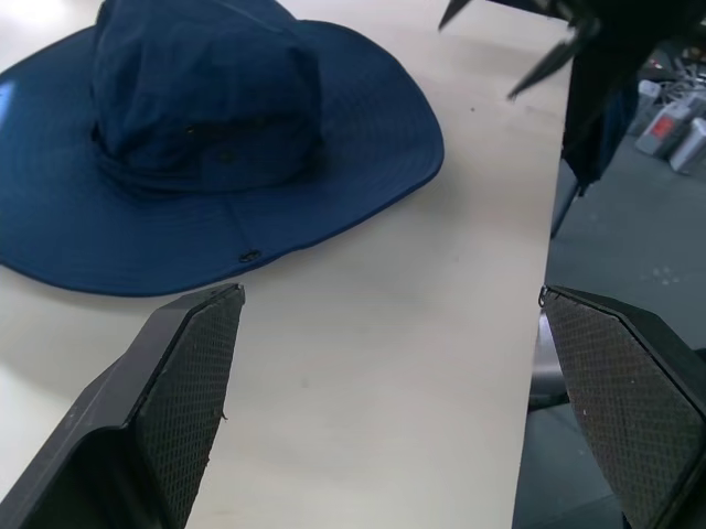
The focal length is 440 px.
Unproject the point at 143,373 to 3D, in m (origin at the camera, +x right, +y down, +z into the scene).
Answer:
(-0.030, 0.016, 0.063)

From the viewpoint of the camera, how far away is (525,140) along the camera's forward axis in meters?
0.35

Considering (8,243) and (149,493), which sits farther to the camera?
(8,243)

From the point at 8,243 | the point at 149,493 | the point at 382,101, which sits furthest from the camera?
the point at 382,101

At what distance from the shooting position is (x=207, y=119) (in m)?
0.22

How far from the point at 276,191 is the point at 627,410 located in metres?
0.21

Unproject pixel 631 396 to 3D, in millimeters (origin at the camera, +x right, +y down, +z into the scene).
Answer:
(46, 21, 70)

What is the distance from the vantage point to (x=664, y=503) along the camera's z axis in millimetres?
63

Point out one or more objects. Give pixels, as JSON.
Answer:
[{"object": "cap", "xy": [210, 132]}]

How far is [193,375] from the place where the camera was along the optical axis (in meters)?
0.07

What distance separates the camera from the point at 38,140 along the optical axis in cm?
25.0

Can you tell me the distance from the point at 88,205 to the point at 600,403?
0.24 metres

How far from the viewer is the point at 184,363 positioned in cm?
6.9

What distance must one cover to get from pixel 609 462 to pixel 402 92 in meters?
0.30

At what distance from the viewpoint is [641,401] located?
6.8 cm

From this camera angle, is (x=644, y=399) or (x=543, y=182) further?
(x=543, y=182)

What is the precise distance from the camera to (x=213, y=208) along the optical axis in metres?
0.23

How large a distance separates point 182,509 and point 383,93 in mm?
305
